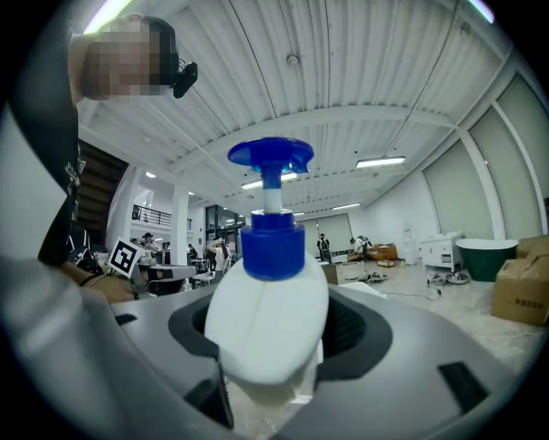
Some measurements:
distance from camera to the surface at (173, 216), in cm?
Approximately 209.0 cm.
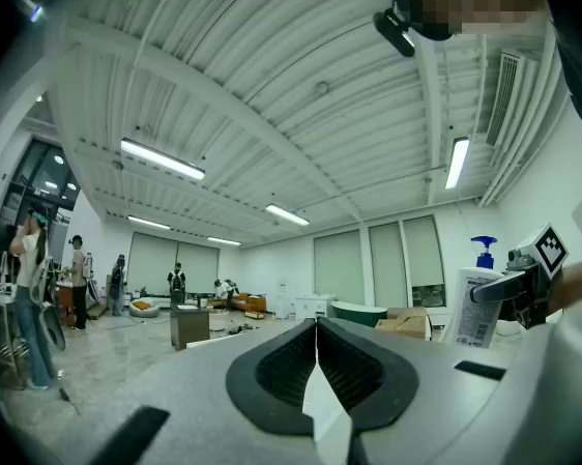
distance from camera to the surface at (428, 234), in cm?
Approximately 283.5 cm.
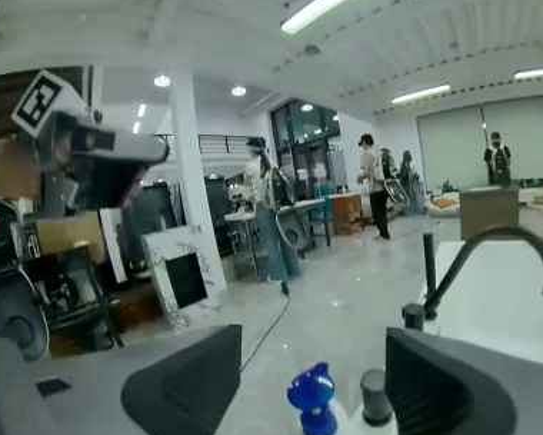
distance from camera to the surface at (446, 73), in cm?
Approximately 290.3 cm.
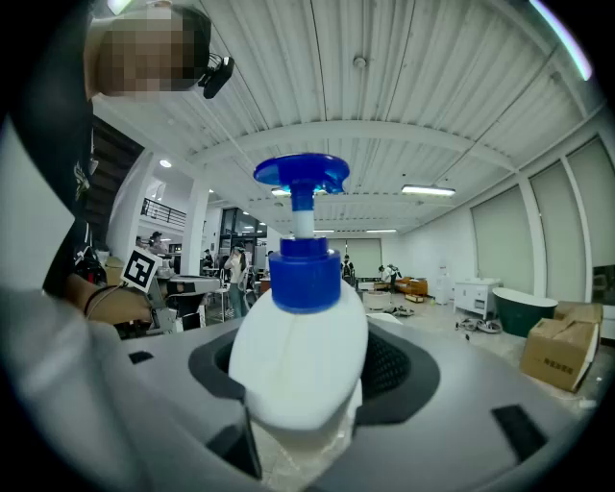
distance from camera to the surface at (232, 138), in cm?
Approximately 139.2 cm.
